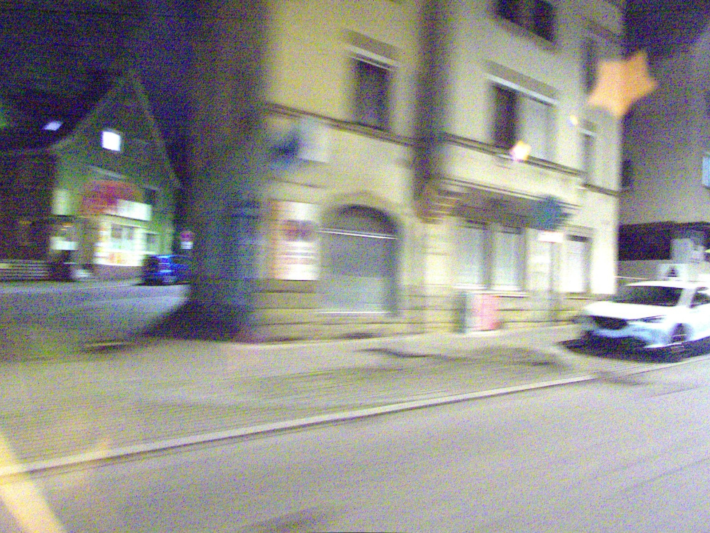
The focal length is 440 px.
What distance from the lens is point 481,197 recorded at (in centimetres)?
1146

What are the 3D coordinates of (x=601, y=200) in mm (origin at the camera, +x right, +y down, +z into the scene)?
(8118, -2085, 14342)

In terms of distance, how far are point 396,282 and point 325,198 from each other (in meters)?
2.60

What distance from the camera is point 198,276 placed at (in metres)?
13.6

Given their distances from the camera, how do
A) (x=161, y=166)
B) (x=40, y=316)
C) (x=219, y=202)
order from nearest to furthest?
(x=40, y=316) → (x=219, y=202) → (x=161, y=166)

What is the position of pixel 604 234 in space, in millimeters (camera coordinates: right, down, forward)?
(8254, -1019, 14407)

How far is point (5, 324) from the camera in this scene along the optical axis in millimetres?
9424

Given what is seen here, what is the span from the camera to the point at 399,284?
33.5 feet

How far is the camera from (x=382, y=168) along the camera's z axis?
9982mm

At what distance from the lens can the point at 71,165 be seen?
2471 cm

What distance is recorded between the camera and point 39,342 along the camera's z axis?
7646 mm

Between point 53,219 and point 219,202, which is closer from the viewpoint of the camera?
point 219,202

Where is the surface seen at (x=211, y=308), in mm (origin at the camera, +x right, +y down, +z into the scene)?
(-3889, 1087, 11866)

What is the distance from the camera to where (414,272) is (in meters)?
10.4

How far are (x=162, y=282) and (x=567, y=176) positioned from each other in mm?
20045

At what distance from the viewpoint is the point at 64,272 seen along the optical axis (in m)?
23.8

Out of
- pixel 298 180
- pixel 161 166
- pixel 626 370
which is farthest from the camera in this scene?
pixel 161 166

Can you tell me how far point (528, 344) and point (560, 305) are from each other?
15.6 feet

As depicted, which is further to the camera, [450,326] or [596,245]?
[596,245]

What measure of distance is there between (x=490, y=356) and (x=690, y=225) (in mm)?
14739

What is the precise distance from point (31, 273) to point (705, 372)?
1085 inches

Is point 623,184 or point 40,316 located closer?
point 40,316

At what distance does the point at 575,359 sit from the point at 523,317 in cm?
442
